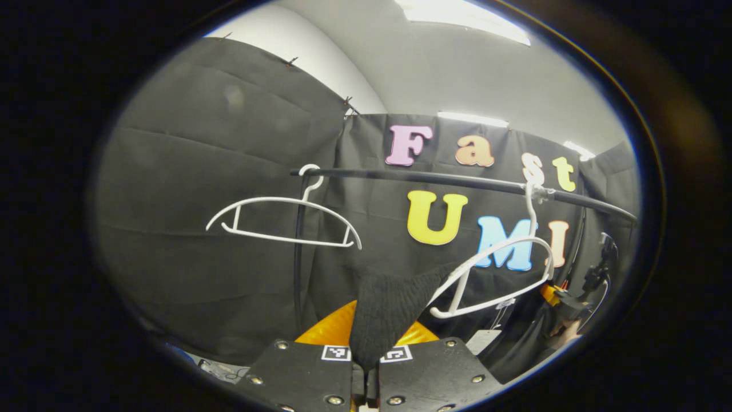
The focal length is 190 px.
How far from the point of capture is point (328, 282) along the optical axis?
103.3 centimetres

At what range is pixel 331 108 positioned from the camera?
118.7 cm

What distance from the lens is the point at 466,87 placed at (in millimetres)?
1724

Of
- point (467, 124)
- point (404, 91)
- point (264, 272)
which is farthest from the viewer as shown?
point (404, 91)

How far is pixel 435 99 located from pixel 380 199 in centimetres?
245.7

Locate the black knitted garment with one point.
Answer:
(389, 309)

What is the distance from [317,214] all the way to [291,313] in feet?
2.44

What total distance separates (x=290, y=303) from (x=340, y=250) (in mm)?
498

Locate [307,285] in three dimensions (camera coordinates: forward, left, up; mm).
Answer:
(1037, 374, -564)

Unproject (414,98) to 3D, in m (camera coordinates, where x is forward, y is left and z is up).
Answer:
(2.373, -0.795, 2.000)

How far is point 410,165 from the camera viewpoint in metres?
1.08

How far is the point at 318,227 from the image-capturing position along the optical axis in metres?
1.11

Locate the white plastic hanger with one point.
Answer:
(497, 274)

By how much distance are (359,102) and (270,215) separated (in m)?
1.98

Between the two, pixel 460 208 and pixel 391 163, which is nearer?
pixel 460 208

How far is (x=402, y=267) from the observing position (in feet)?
3.03

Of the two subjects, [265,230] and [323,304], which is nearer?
[265,230]

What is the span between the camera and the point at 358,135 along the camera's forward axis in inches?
49.74

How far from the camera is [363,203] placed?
1079 mm
